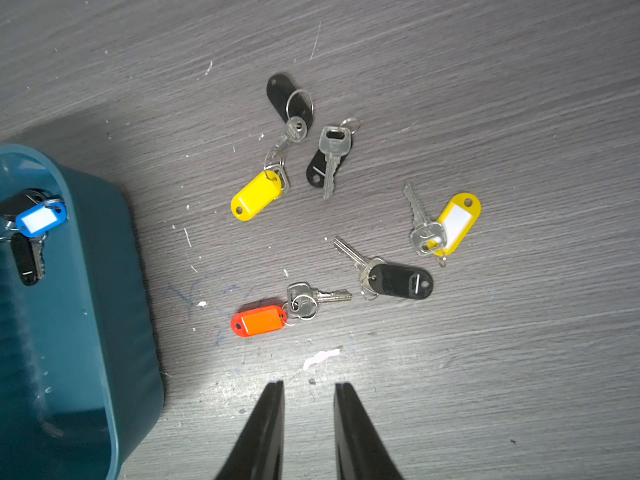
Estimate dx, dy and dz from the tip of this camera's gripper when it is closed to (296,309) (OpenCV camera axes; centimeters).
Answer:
(-2.0, 0.4, 13.2)

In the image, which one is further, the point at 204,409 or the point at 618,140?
the point at 204,409

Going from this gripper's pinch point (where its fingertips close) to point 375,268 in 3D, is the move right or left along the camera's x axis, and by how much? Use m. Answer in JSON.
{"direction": "right", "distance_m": 0.044}

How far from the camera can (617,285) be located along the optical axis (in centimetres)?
19.3

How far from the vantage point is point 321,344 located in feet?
0.740

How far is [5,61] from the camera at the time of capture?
0.878ft

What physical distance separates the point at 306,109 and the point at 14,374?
34.8cm

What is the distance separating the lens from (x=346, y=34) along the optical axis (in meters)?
0.214

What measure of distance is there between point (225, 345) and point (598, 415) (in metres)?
0.293

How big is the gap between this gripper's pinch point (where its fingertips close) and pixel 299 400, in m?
0.157

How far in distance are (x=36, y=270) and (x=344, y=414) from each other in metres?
0.327

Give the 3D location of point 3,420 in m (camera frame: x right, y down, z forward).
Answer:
(-0.279, 0.148, 0.232)

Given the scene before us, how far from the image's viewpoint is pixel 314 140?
221mm

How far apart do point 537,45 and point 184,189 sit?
0.968ft

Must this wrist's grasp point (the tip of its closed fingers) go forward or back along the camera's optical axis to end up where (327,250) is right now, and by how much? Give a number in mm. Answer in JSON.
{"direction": "forward", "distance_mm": 127}

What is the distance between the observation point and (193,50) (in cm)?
23.4

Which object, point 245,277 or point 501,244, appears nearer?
point 501,244

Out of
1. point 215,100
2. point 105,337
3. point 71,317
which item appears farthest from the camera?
point 71,317

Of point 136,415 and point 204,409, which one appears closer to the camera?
point 136,415

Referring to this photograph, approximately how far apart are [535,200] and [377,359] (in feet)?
0.538

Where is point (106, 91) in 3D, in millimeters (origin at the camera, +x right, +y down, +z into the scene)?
(-200, -129, 250)

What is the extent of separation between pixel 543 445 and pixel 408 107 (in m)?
0.260

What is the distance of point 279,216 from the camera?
8.95 inches

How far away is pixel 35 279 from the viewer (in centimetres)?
25.3

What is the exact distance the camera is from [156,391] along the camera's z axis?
0.231 metres

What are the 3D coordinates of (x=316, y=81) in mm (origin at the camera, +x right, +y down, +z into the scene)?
(-3, -120, 219)

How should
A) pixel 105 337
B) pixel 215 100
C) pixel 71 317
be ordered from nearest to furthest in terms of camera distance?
pixel 105 337 → pixel 215 100 → pixel 71 317
